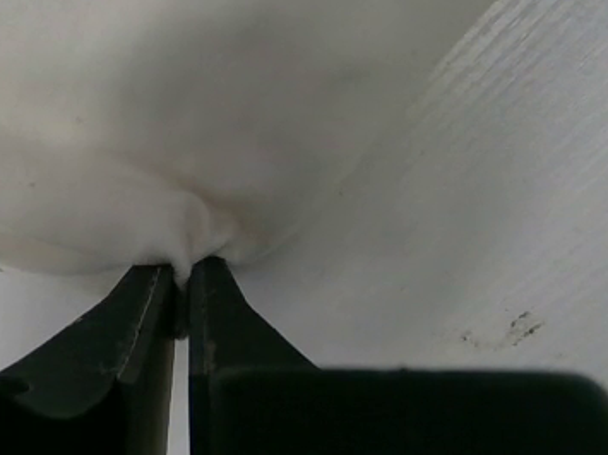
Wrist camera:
Q: How far from the camera would you say the spot at <163, 329> is?
A: About 11.9 cm
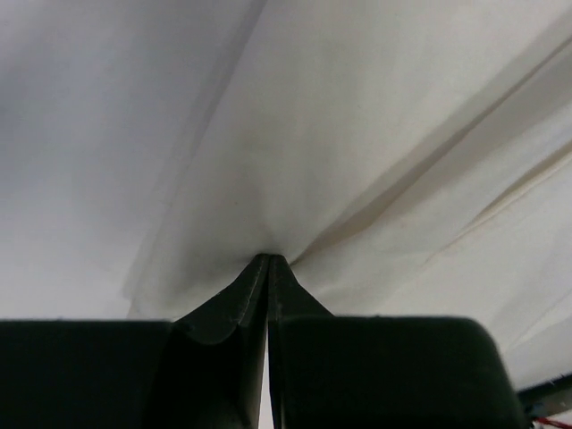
Q: How far from the camera would you say the spot at <222, 146> is?
A: About 11.4 cm
